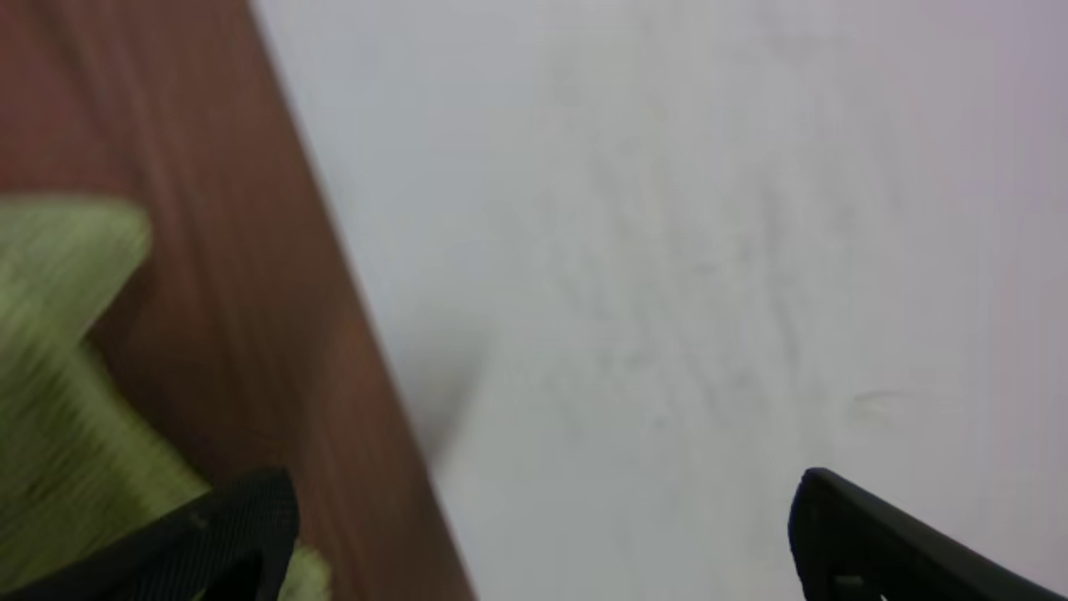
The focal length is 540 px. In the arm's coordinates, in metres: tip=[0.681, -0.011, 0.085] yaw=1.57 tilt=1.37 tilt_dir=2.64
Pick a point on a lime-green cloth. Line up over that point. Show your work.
Lime-green cloth: pixel (94, 476)
Spot straight below the gripper: (174, 527)
Gap right in the image ≈ -0.022 m
Gap up in the image ≈ 0.006 m
Image right, in the arm's axes = (cos(yaw), sin(yaw)) = (cos(1.57), sin(1.57)) = (0.001, 1.000)
Image up, in the arm's axes = (-sin(yaw), cos(yaw)) = (-1.000, 0.001)
Move = gap right · image right + gap up · image up = -0.022 · (0.001, 1.000) + 0.006 · (-1.000, 0.001) = (-0.006, -0.022) m
New position = tip + move = (0.681, -0.011) + (-0.006, -0.022) = (0.675, -0.033) m
Length of the move = √((-0.006)² + (-0.022)²) = 0.023 m
Lined up before the move (within 0.02 m)? 0.023 ≥ 0.02, so no
